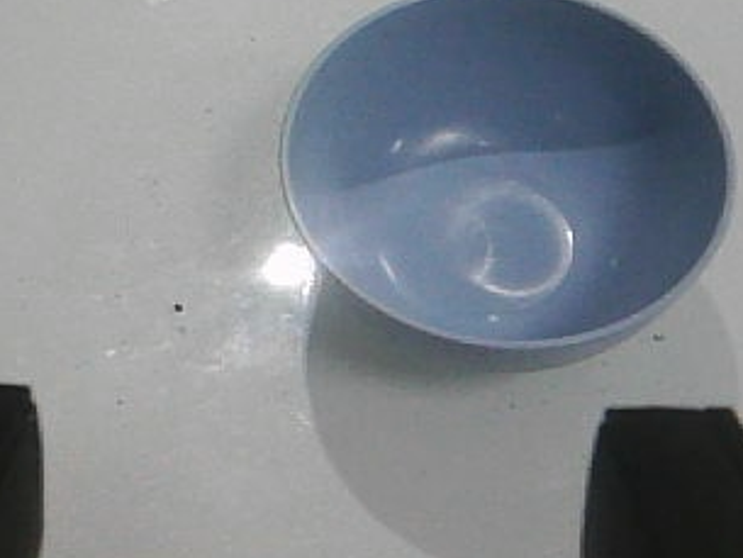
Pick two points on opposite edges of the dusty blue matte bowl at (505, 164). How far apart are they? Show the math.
Actual size ≈ 13.4 cm
Edges: (288, 113), (725, 222)
Apparent size = √((725 - 288)² + (222 - 113)²) = 450 px
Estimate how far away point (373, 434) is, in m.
0.368
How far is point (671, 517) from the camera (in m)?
0.094
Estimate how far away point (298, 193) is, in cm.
36.7
